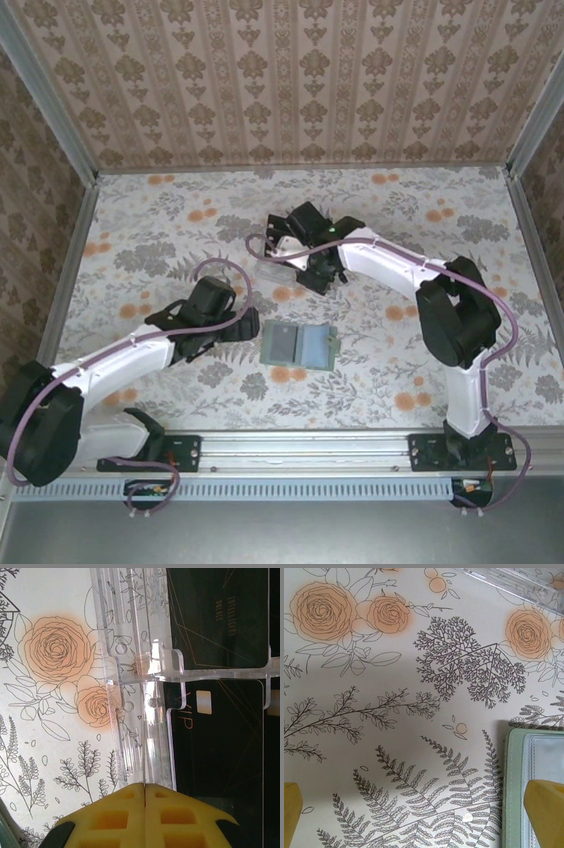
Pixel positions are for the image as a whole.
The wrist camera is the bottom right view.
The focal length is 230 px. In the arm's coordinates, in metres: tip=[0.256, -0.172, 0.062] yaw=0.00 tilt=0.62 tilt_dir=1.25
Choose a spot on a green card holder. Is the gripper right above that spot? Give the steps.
Green card holder: at (556, 754)
Where the gripper would land: (395, 774)
Offset right in the picture ≈ 0.106 m
Offset up in the picture ≈ 0.009 m
Picture right, in the arm's axes = (cos(yaw), sin(yaw)) = (cos(0.00), sin(0.00)) = (1.000, 0.000)
Picture up, in the arm's axes = (-sin(yaw), cos(yaw)) = (0.000, 1.000)
Move = offset right × picture right + offset up × picture up = 0.106 × (1.000, 0.000) + 0.009 × (0.000, 1.000) = (0.106, 0.009) m
New position = tip + move = (0.256, -0.172) + (0.106, 0.009) = (0.362, -0.163) m
Length of the move = √(0.106² + 0.009²) = 0.106 m
Lined up (within 0.02 m)? 0.106 ≥ 0.02, so no
